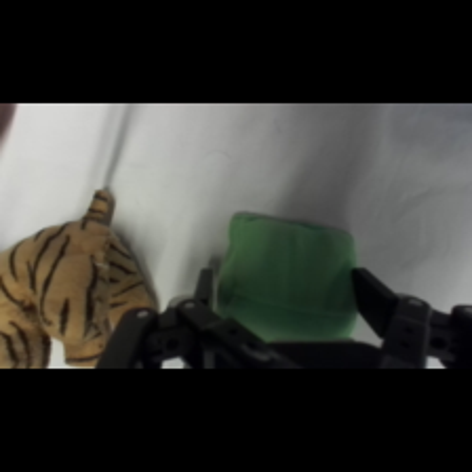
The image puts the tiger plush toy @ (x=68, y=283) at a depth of 12 centimeters.
